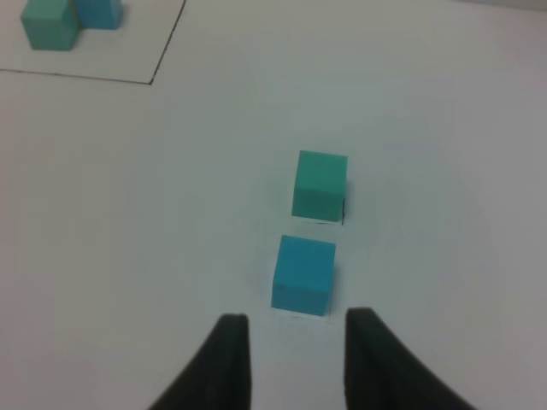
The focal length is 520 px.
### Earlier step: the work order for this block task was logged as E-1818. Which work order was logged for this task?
Work order E-1818

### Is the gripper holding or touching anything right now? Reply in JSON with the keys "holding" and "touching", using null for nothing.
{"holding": null, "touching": null}

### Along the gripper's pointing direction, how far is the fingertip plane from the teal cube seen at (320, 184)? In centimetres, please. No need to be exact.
29

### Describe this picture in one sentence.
A wrist camera looks down past two dark, blurry gripper fingers at a green block and a blue block on a pale surface, with another green and blue pair on a dark-edged, light area in the top left corner.

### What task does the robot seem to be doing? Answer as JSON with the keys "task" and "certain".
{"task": "possibly picking up or arranging coloured blocks", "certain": false}

